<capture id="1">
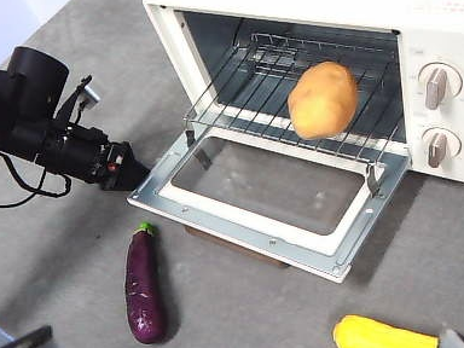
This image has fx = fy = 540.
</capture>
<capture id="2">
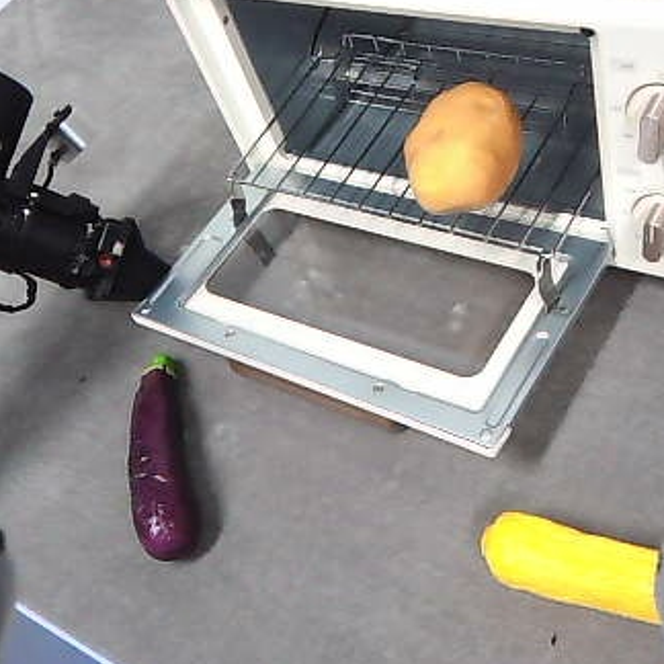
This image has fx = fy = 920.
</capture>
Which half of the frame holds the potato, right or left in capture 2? right
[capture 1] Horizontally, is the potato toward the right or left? right
